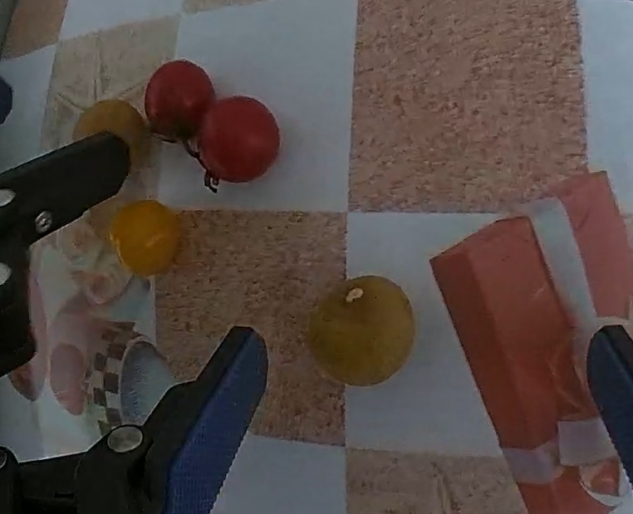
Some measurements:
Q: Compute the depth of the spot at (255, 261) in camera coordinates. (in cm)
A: 14.7 centimeters
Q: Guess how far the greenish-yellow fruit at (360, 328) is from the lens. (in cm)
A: 11.5 centimeters
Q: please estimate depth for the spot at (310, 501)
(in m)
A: 0.143 meters
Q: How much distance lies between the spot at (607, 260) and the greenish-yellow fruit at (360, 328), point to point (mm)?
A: 65 millimeters
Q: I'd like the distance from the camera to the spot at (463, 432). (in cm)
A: 12.8 centimeters
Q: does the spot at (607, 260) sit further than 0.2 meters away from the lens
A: No
